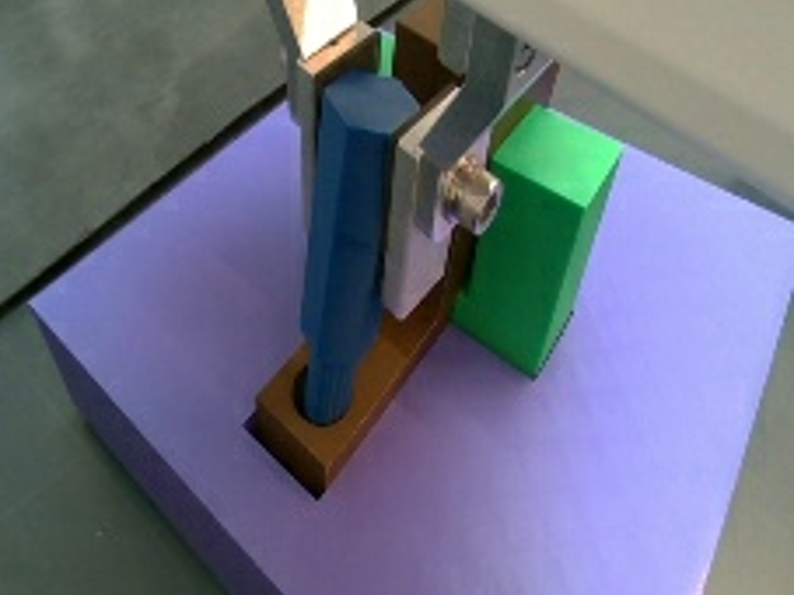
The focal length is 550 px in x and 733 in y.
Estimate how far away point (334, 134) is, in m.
0.122
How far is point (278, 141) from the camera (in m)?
0.268
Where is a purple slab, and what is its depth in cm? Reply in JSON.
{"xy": [501, 589], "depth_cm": 15.3}
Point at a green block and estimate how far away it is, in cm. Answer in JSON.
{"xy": [557, 169], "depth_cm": 16.1}
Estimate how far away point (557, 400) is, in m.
0.186
